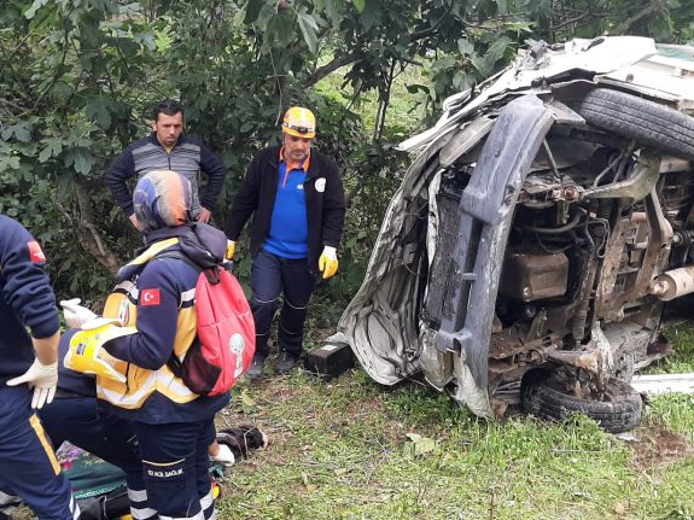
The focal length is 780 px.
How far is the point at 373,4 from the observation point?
5178 mm

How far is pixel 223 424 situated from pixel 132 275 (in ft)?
6.18

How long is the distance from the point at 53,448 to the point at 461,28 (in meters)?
4.04

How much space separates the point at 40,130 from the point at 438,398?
3.23m

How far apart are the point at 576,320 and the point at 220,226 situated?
294 cm

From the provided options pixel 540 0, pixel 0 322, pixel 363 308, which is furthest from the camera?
pixel 540 0

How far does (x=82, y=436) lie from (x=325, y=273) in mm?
2100

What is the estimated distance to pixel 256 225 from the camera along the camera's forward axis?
519 centimetres

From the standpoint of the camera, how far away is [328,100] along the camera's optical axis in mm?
6656

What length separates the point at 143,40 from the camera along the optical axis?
509 centimetres

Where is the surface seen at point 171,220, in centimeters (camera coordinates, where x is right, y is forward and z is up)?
(-66, 295, 15)

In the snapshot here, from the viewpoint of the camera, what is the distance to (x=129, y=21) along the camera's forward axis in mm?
5102

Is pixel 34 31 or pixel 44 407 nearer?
pixel 44 407

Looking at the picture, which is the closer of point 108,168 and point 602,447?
point 602,447

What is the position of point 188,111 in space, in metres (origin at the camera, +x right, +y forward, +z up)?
(-1.13, 5.62, 1.06)

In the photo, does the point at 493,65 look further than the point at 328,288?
No

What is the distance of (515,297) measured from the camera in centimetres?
437

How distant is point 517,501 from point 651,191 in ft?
6.34

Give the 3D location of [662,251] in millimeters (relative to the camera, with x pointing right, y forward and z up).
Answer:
(1959, 4824, 53)

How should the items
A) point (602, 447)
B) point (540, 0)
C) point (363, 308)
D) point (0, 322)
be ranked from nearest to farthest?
1. point (0, 322)
2. point (602, 447)
3. point (363, 308)
4. point (540, 0)

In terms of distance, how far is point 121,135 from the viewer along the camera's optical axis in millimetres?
5562

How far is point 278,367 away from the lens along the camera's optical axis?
538 centimetres

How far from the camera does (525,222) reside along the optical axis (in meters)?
4.50
